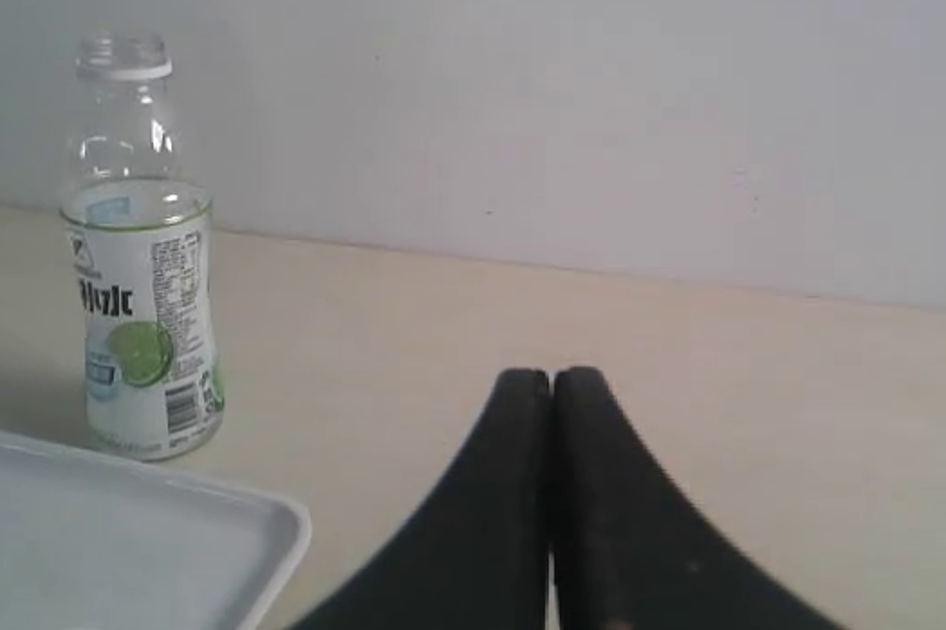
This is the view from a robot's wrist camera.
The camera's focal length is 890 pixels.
The bottle — how long is it?
I'd say 220 millimeters.

